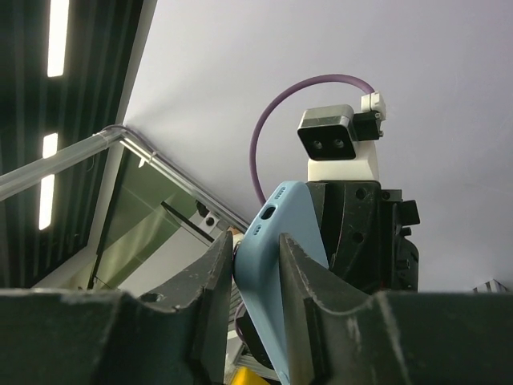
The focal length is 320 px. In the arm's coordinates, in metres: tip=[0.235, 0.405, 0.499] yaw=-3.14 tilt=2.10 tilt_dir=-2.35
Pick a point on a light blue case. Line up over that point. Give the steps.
Light blue case: pixel (257, 273)
Spot straight below the gripper: (255, 236)
Offset right in the picture ≈ -0.011 m
Offset up in the picture ≈ -0.012 m
Picture right, in the arm's axes = (cos(yaw), sin(yaw)) = (cos(-3.14), sin(-3.14)) = (-1.000, -0.002)
Picture up, in the arm's axes = (-sin(yaw), cos(yaw)) = (0.002, -1.000)
Move = offset right × picture right + offset up × picture up = -0.011 × (-1.000, -0.002) + (-0.012) × (0.002, -1.000) = (0.011, 0.012) m
Goal = tip + move = (0.235, 0.405) + (0.011, 0.012) = (0.246, 0.417) m
Distance to move = √(0.011² + 0.012²) = 0.016 m
Already lined up (within 0.02 m)? 0.016 < 0.02, so yes
